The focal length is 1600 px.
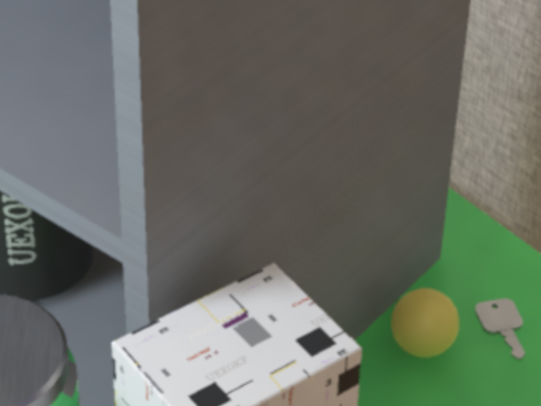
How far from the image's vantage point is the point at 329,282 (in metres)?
0.892

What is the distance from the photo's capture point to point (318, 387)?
2.384ft

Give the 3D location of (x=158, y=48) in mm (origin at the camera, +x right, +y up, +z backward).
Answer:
(-46, 63, -659)

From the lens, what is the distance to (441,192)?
96.5 centimetres

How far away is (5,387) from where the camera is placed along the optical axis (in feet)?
2.397

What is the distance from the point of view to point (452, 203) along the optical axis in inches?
41.30

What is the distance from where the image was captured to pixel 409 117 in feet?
2.893

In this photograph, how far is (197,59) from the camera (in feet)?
2.248

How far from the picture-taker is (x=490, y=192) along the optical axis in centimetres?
150.1

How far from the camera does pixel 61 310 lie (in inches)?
37.44

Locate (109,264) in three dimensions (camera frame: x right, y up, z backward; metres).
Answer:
(-0.097, -0.037, -0.981)

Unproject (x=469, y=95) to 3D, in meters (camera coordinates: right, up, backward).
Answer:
(0.183, 0.099, -1.463)
